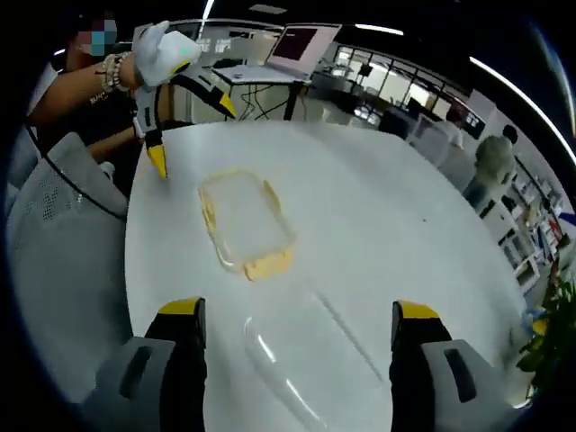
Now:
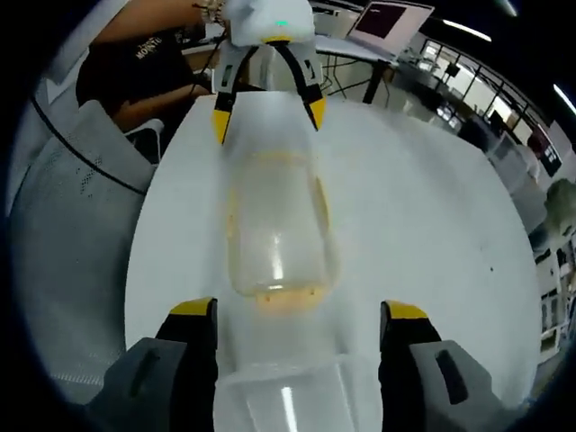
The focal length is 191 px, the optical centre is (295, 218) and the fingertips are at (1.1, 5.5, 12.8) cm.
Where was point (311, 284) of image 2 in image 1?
[282, 250]
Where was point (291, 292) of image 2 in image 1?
[269, 258]
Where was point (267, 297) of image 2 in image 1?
[253, 264]
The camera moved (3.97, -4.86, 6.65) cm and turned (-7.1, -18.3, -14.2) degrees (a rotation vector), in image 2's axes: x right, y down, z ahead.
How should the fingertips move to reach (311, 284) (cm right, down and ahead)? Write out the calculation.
In image 1: (282, 250)
Lens distortion: small
Corrected for the turn = (282, 250) rotated by (7.1, 18.3, 14.2) degrees = (339, 230)
Shift in y = 230 - 284 = -54 px
Pixels from centre = 230 - 218 = 12 px
Depth = (focal length · move down - pixels from centre · move ahead) / shift = (191 · (-4.86) - 12 · 6.65) / (-54) = (-928.26 - 79.8) / (-54) = -1008.06 / (-54) = 18.7 cm
Right of the camera ≈ 1.7 cm
Down from the camera ≈ 6.8 cm
Offset = (right, down, depth) - fingertips = (1.7, 6.8, 18.7) - (1.1, 5.5, 12.8) = (0.6, 1.3, 5.9) cm
If I closed now, would that point be between the fingertips? no
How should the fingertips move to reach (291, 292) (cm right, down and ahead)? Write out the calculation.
In image 1: (269, 258)
Lens distortion: small
Corrected for the turn = (269, 258) rotated by (7.1, 18.3, 14.2) degrees = (324, 234)
Shift in y = 234 - 292 = -58 px
Pixels from centre = 234 - 218 = 16 px
Depth = (focal length · move down - pixels from centre · move ahead) / shift = (191 · (-4.86) - 16 · 6.65) / (-58) = (-928.26 - 106.4) / (-58) = -1034.66 / (-58) = 17.8 cm
Right of the camera ≈ -0.4 cm
Down from the camera ≈ 7.3 cm
Offset = (right, down, depth) - fingertips = (-0.4, 7.3, 17.8) - (1.1, 5.5, 12.8) = (-1.5, 1.8, 5.0) cm
If I closed now, would that point be between the fingertips? no
